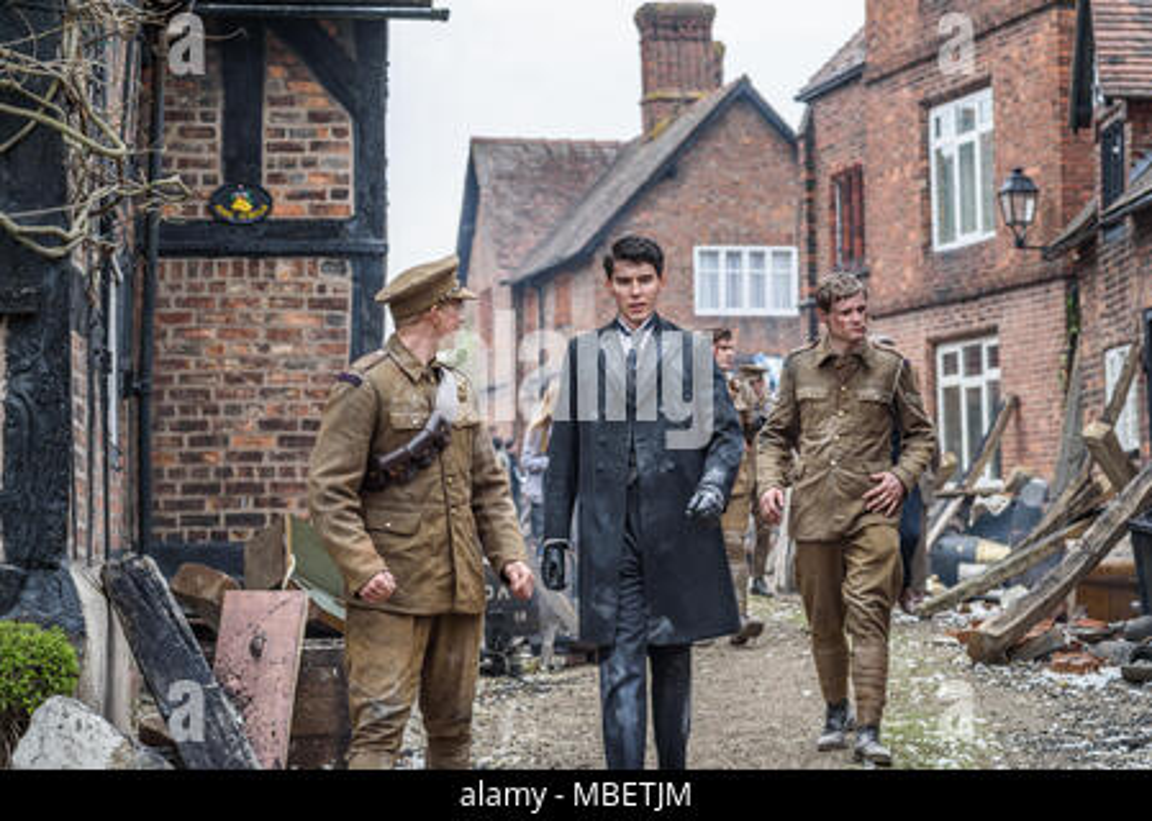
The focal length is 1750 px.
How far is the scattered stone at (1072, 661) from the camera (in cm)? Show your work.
Edges: (1048, 662), (1101, 664)
Physical size ≈ 31.7 cm
Size in the image = √((1101 − 1048)² + (664 − 662)²) = 53 px
Distance = focal length × physical size ÷ size in the image = 1750 × 31.7 ÷ 53 = 1046.7 cm
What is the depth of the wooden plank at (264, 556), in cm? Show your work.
Edges: (278, 514), (277, 589)
Physical size ≈ 38.0 cm
Size in the image = √((278 − 277)² + (589 − 514)²) = 75 px
Distance = focal length × physical size ÷ size in the image = 1750 × 38.0 ÷ 75 = 886.7 cm
